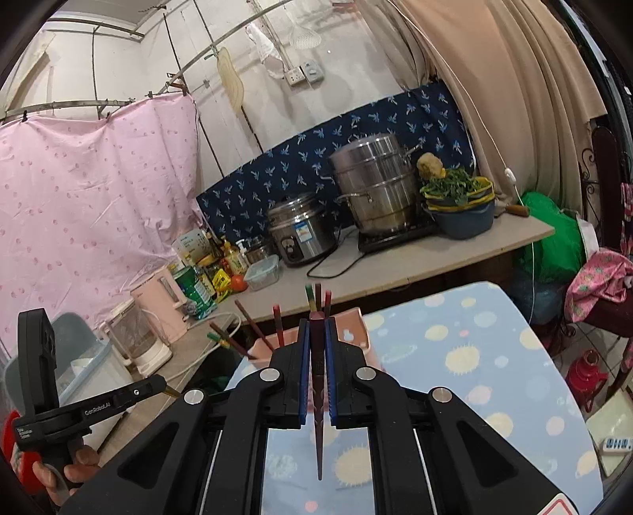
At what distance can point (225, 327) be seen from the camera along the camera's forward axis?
2.363ft

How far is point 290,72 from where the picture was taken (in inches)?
37.13

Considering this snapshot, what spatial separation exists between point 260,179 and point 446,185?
0.875 meters

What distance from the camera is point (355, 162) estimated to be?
0.710 m

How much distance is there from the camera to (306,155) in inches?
41.58

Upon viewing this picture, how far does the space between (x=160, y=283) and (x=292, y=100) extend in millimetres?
1054

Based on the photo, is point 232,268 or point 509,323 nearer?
point 509,323

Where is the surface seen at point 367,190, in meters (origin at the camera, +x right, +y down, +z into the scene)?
(0.153, -0.235, 0.725)

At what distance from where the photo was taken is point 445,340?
39.5 centimetres

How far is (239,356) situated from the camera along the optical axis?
80.8 centimetres

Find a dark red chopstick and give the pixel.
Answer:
(318, 415)

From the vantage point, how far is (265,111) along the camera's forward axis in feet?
3.571

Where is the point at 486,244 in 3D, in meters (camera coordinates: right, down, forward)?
(0.463, -0.061, 0.560)

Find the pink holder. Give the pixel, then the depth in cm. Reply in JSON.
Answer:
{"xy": [351, 329], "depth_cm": 37.5}

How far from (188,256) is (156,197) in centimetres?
35.7

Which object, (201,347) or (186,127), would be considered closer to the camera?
(201,347)

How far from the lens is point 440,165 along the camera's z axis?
77.1 centimetres

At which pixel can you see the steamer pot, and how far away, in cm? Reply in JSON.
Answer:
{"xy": [376, 185], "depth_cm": 71.2}

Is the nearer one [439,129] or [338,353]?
[338,353]

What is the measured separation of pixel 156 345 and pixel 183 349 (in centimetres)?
10.5
